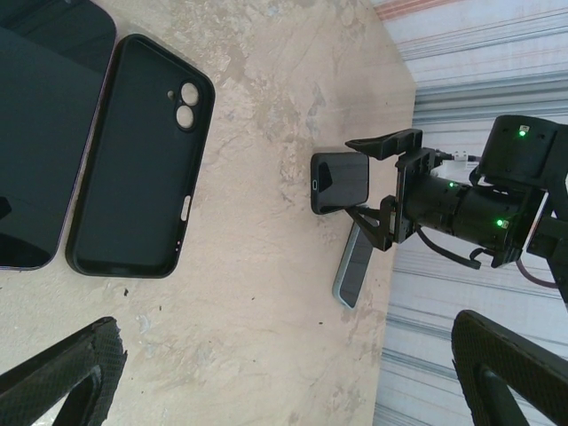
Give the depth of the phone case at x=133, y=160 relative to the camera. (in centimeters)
21.9
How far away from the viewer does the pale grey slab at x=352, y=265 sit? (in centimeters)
50.1
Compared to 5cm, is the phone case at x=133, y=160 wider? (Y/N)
Y
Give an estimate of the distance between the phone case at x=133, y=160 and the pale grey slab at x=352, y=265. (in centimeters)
36.2
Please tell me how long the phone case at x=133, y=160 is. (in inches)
6.0
